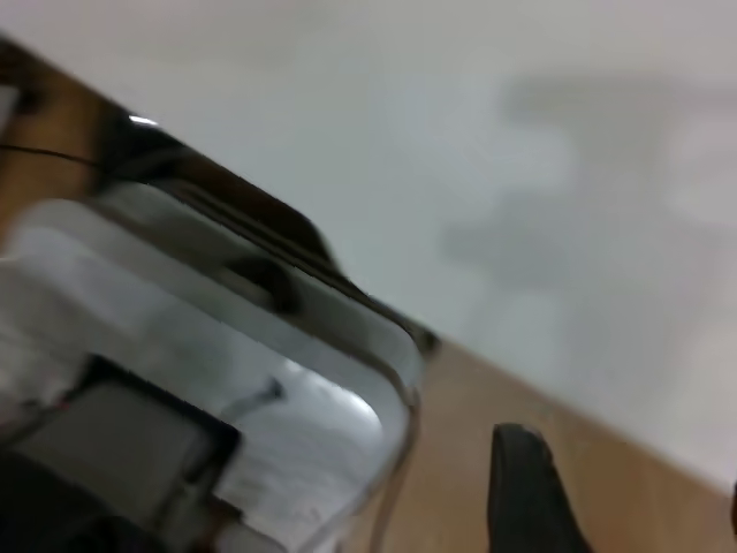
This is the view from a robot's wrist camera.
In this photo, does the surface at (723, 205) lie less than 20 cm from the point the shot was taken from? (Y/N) N
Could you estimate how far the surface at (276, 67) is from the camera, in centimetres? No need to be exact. approx. 42 cm
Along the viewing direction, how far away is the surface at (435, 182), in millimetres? approx. 419 mm
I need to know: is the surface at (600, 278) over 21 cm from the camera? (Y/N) Y
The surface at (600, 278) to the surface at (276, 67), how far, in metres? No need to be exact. approx. 0.23 m
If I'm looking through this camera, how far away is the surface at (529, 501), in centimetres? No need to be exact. approx. 10 cm
